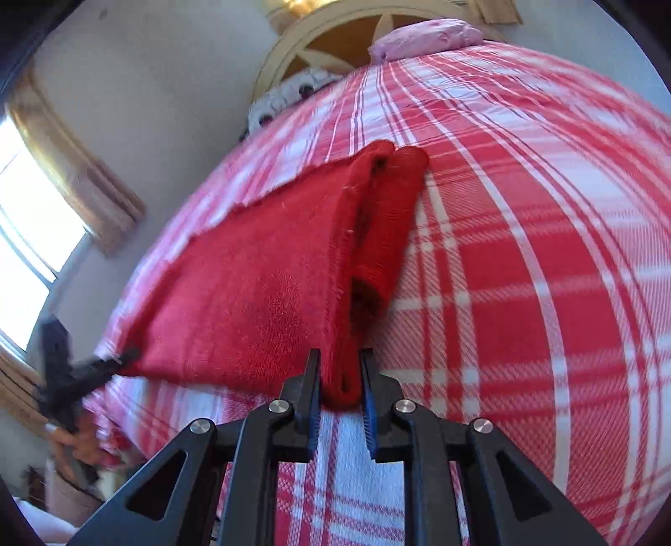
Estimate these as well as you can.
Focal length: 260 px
Check whether the distance from the camera to the surface at column 533, row 262 exceeds 5.2 cm.
=> Yes
How far are the surface at column 524, row 181 and the surface at column 509, row 125 from each other?
=> 13.1 cm
in the picture how much farther away the surface at column 159, row 373 is than the surface at column 457, row 327
=> 11.2 cm
